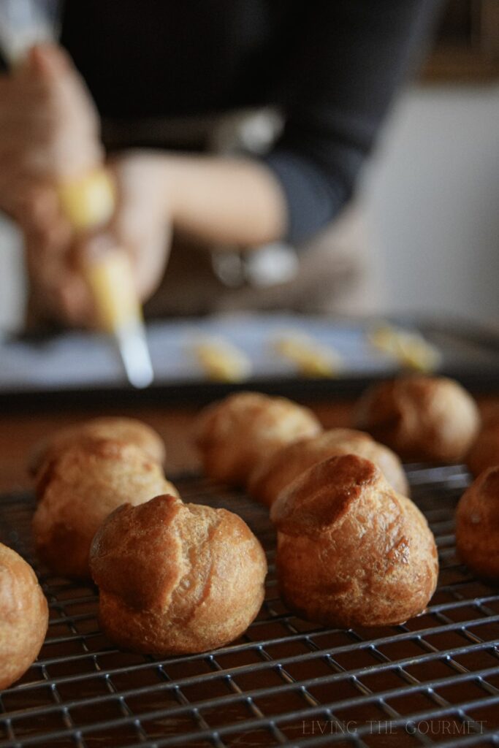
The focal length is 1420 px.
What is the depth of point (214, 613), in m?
0.427
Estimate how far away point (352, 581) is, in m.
0.439
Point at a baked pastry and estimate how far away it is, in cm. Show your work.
Position in the image: (176, 575)
Edge pixels: (92, 571), (262, 582)
Size in pixels = √((262 − 92)² + (582 − 571)²) = 170 px
True size ≈ 5.2 cm
Distance = focal length × true size ÷ size in pixels = 1420 × 5.2 ÷ 170 = 43.4 cm
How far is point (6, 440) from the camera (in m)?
0.642
